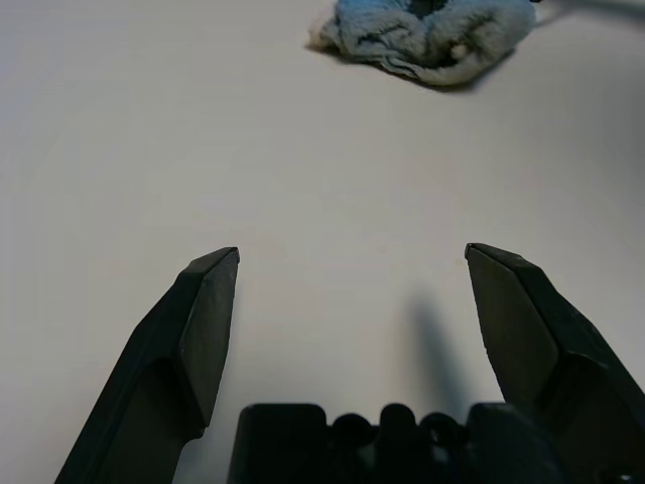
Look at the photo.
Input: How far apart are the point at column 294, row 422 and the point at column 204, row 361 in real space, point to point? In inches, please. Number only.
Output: 1.2
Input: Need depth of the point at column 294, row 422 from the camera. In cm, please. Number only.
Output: 6.3
